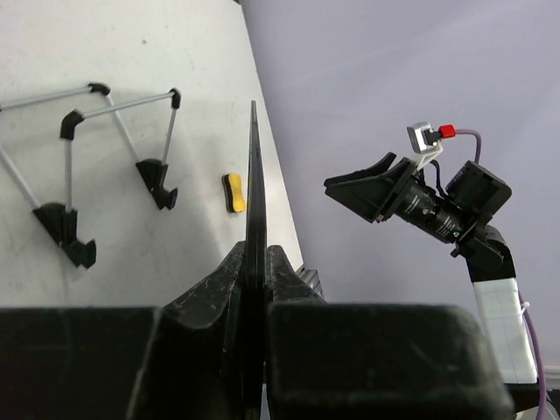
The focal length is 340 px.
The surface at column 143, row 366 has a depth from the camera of 3 cm.
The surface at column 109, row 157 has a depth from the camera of 41 cm.
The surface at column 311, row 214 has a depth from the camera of 92 cm.
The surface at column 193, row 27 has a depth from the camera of 63 cm.
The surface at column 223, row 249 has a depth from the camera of 59 cm.
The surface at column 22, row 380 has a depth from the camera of 3 cm.
